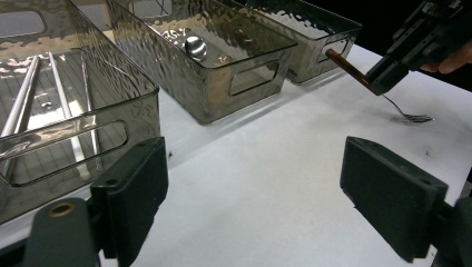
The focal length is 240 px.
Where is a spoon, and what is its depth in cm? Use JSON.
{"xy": [195, 46], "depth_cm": 39.1}
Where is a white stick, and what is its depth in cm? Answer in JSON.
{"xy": [77, 154], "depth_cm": 22.7}
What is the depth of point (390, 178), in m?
0.074
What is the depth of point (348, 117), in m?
0.346
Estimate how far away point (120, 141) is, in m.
0.251
